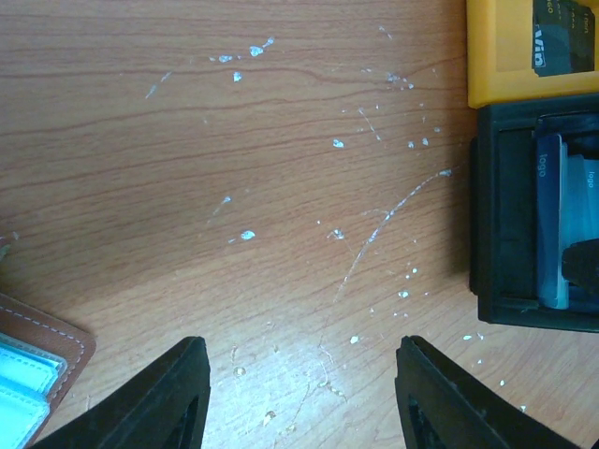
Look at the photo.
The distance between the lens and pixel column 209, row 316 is 6.1 inches.
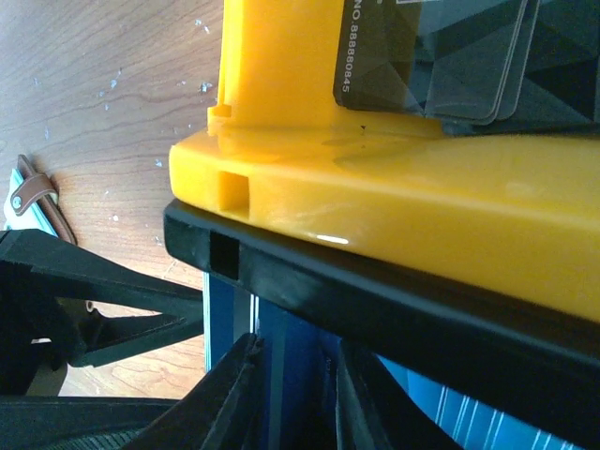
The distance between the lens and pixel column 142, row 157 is 8.3 inches.
